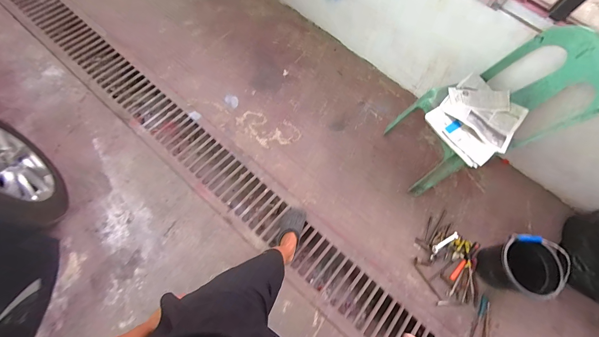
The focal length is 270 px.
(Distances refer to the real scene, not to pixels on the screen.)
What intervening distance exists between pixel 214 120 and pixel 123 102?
642 millimetres

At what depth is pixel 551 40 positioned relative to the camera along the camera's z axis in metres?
1.077

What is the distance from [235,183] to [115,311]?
33.35 inches

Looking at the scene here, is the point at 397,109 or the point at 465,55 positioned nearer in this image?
the point at 465,55

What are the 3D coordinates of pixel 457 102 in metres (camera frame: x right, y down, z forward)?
(0.734, -0.308, 1.239)

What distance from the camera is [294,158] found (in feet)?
5.064

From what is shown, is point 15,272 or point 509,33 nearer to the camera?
point 15,272

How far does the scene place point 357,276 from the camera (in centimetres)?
133.1

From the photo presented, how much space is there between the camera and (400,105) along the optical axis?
174.1 centimetres

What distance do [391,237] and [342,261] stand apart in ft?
0.930

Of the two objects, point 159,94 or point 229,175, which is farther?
point 159,94

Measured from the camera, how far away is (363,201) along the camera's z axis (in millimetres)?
1429

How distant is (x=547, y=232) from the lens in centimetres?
149.5

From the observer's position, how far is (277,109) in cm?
163.8

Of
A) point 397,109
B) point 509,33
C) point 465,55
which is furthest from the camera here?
point 397,109

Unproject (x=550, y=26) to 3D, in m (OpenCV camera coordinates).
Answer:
(0.999, -0.564, 1.059)

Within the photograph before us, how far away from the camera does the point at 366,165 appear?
61.05 inches

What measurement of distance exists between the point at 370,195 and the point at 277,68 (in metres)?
1.028

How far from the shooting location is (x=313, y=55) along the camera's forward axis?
5.991 feet

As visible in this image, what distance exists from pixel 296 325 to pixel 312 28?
1891 mm

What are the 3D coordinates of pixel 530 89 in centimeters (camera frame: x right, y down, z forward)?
(103.2, -35.1, 118.9)

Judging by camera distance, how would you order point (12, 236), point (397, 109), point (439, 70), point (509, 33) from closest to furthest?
point (12, 236), point (509, 33), point (439, 70), point (397, 109)

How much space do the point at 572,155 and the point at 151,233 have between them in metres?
2.209
